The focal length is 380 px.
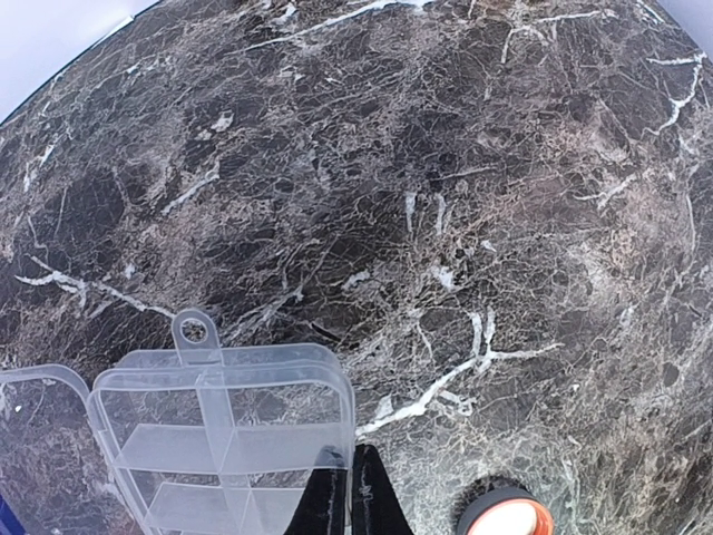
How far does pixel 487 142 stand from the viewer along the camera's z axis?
212mm

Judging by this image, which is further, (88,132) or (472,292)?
(88,132)

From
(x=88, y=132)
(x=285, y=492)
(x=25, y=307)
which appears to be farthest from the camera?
(x=88, y=132)

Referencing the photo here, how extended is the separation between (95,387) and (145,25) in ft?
0.940

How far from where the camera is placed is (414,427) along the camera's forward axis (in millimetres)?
183

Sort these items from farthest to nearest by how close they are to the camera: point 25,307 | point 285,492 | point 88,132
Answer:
1. point 88,132
2. point 25,307
3. point 285,492

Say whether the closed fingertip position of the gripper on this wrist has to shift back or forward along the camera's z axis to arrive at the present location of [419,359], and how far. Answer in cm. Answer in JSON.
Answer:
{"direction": "forward", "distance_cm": 9.6}

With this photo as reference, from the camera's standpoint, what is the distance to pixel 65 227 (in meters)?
0.215

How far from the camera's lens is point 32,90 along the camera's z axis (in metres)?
0.252

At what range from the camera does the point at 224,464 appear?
18.0 cm

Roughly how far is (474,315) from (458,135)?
0.107 metres

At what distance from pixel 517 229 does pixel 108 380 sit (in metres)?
0.257

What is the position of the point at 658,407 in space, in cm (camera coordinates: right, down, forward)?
(19.8, 8.8, 17.4)

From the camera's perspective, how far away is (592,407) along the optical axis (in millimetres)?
178

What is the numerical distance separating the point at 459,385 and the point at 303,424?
83mm

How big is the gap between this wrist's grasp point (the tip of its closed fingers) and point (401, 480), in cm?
10.7

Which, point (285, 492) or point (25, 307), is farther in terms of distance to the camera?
point (25, 307)

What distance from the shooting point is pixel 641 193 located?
201 mm

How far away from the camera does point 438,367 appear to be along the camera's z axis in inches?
7.42

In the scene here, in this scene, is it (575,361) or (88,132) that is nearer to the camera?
(575,361)

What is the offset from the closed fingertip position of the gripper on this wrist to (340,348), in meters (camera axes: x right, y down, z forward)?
(-0.003, -0.011, 0.099)

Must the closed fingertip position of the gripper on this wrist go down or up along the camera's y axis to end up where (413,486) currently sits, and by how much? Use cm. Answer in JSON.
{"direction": "down", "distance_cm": 6.3}

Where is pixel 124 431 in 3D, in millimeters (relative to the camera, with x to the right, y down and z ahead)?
(-133, 97, 188)

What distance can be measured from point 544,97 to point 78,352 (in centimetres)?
34.9

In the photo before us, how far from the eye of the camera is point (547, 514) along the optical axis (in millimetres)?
152

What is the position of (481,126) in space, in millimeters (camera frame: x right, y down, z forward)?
(83, -87, 214)

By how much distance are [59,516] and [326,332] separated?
0.784 ft
